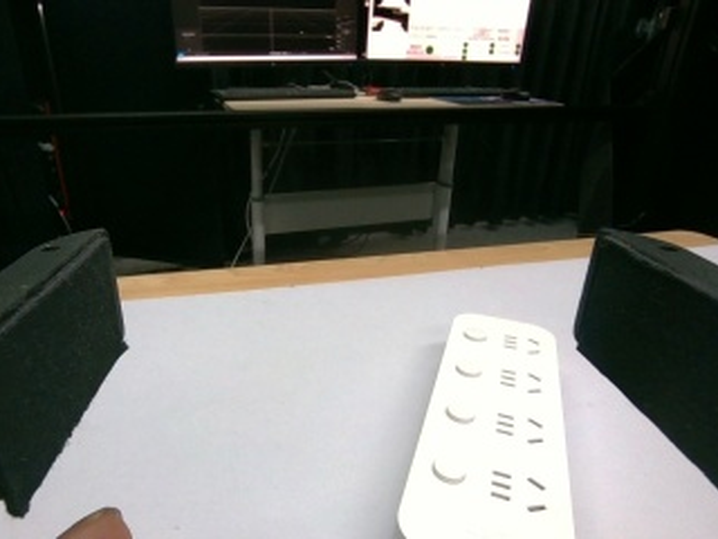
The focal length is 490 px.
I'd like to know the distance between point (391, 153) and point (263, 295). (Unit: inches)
That's roughly 84.8 inches.
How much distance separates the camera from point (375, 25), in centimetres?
Approximately 172.6 centimetres.
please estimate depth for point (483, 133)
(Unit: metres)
I'd estimate 2.742 metres.
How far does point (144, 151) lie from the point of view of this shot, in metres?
Point (144, 151) sits about 1.963 metres away.
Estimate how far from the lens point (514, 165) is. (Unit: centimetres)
I'd say 285.5 centimetres.
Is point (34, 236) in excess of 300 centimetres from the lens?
no
